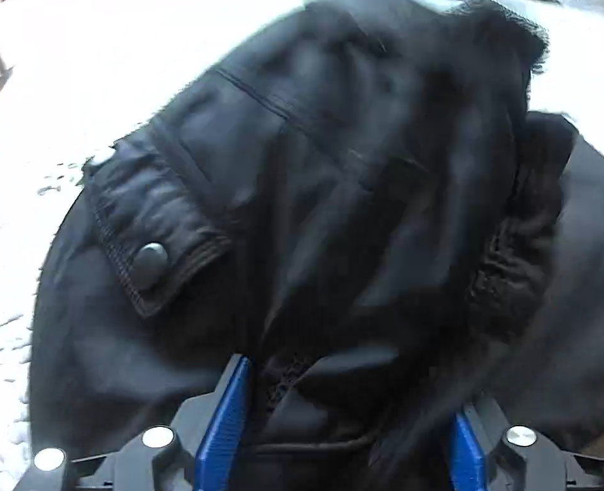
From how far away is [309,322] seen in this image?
0.114 metres

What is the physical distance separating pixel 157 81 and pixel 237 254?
0.613m

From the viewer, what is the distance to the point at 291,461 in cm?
9.9

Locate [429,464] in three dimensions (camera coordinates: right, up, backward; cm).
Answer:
(3.4, -6.0, -9.1)

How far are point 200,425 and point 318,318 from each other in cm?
4.7

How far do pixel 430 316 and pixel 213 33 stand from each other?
2.932ft

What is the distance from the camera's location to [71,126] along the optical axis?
53.9 centimetres

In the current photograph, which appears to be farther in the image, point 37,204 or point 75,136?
point 75,136

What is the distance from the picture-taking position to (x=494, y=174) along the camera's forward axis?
0.354 feet

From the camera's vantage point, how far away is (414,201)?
114mm

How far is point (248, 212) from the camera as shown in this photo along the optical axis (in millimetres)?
130

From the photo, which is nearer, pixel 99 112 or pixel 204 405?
pixel 204 405

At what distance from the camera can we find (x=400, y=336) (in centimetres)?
10.5

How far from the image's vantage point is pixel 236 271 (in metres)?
0.127

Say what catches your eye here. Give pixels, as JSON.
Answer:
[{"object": "black pants", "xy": [338, 209]}, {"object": "round snap", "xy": [153, 259]}]

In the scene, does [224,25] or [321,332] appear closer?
[321,332]

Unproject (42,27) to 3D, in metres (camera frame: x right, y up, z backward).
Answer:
(-1.081, 0.890, -1.144)

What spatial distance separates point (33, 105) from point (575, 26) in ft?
4.129
